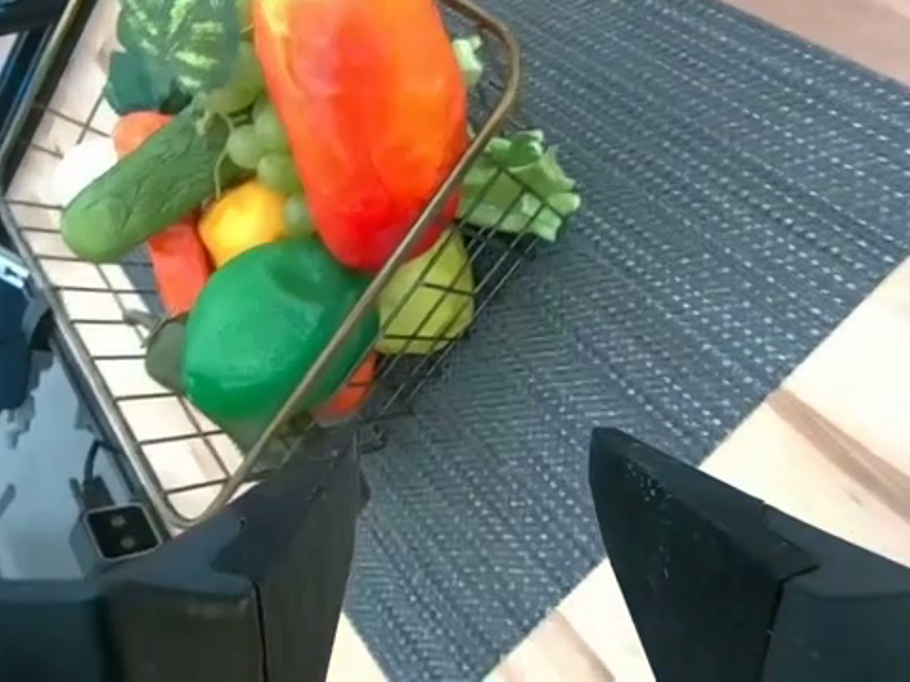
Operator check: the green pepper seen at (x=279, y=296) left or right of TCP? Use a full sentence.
To bring the tool in line with the green pepper seen at (x=279, y=296), nudge it left.

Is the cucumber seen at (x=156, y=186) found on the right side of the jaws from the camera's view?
No.

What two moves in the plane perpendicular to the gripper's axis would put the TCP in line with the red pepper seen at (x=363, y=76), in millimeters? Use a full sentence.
The alignment correction needed for the red pepper seen at (x=363, y=76) in the gripper's frame is 27mm left and 66mm up.

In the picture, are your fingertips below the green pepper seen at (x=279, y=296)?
Yes.

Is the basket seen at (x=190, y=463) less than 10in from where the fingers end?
No.

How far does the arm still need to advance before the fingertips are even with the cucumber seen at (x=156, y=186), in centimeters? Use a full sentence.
Looking down the gripper's axis, the fingertips are behind the cucumber seen at (x=156, y=186) by 16.9cm.

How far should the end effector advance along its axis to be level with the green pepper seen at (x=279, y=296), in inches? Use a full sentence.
Only counting the approach direction, the green pepper seen at (x=279, y=296) is forward of the fingertip plane by 4.9in.

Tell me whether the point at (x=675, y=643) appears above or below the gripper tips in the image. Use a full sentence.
The point at (x=675, y=643) appears below the gripper tips in the image.

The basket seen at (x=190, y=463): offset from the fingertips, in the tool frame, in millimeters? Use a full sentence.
The hand-frame displacement from the fingertips to the basket seen at (x=190, y=463) is 174mm left, 176mm down and 283mm forward.

